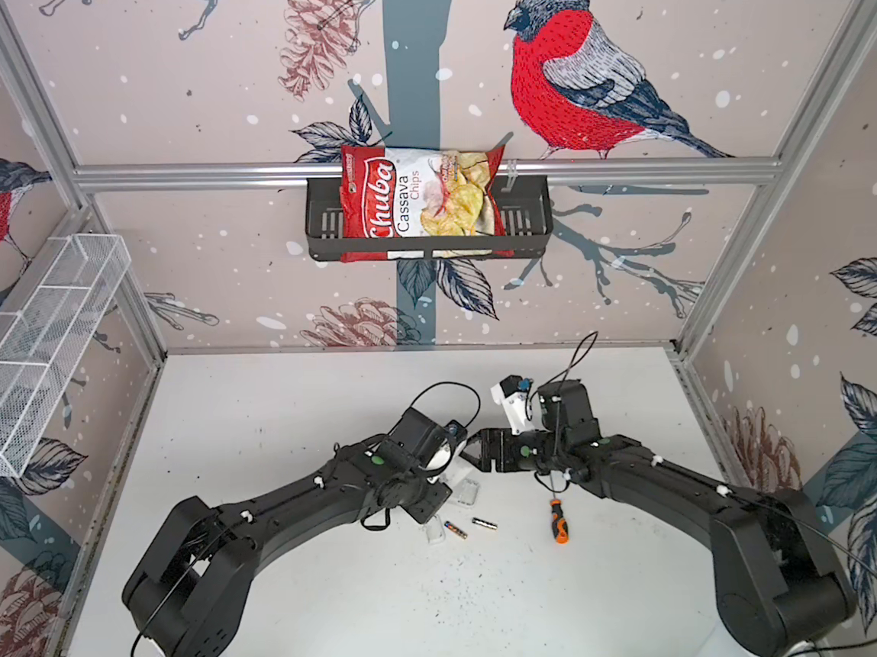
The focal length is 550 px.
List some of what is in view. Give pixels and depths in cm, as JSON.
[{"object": "red cassava chips bag", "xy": [387, 191], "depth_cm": 88.5}]
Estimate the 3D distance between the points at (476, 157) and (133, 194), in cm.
61.6
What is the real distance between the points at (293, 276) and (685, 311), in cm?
84.9
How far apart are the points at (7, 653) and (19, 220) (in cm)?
64.3
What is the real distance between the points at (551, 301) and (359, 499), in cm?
77.4
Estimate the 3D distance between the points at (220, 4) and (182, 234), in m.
0.401
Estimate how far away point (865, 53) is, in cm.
79.5
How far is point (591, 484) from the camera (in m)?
0.690
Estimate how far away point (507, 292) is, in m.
1.183
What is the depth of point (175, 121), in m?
0.905
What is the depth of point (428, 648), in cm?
83.6
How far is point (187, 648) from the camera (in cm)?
45.8
